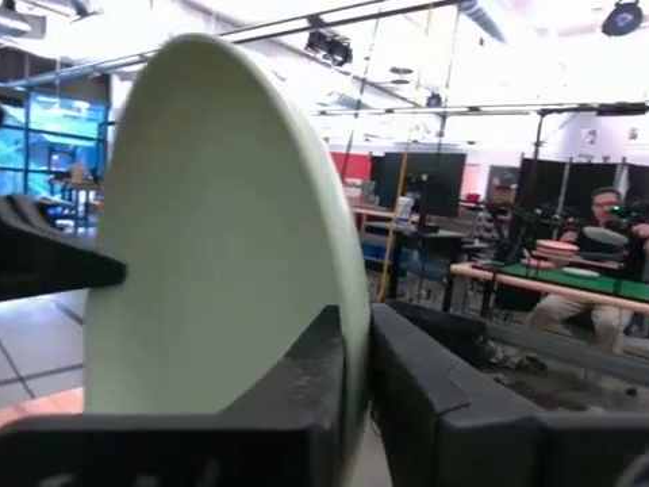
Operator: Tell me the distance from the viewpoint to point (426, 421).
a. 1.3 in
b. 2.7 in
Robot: b
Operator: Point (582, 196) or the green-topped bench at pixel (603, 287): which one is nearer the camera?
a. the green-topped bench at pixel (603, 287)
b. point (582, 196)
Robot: a
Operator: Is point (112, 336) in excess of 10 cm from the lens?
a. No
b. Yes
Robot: b
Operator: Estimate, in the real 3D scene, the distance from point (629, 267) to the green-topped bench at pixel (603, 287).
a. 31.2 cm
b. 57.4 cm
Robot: a
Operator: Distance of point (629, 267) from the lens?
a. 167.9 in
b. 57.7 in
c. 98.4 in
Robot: c
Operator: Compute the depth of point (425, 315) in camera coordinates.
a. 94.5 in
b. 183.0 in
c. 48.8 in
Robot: a
